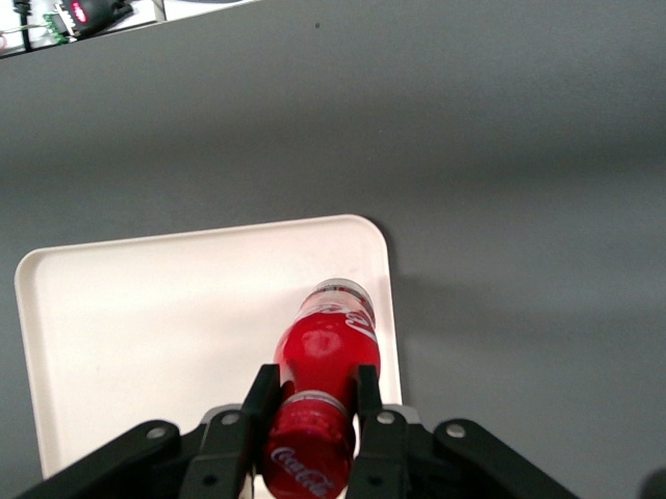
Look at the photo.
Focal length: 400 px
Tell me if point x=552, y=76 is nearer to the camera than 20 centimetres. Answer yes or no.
No.
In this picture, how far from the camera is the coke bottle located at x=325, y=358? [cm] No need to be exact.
15
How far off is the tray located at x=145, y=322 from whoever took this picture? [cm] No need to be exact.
39
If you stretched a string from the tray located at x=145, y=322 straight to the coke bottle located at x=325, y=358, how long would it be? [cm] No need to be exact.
31
